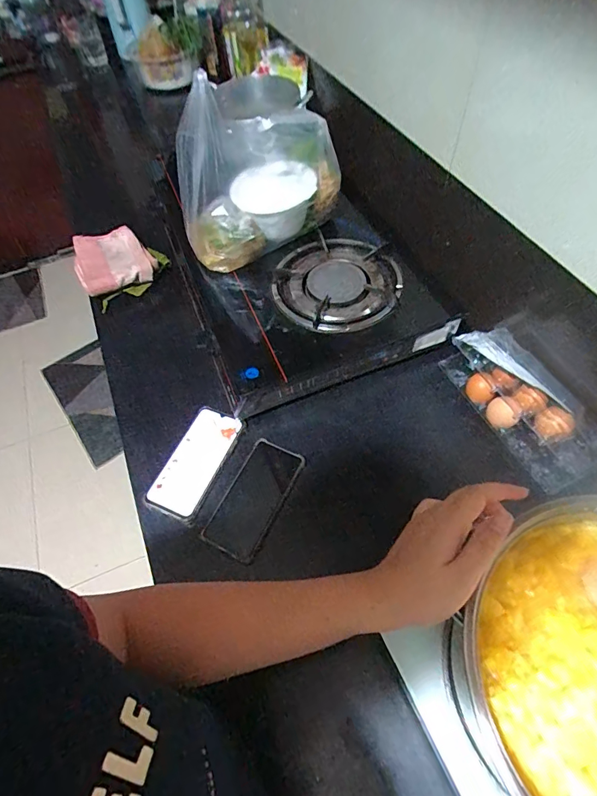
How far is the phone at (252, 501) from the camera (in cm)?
58.2
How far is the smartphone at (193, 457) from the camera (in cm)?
61.0
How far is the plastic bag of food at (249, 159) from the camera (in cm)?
63.7
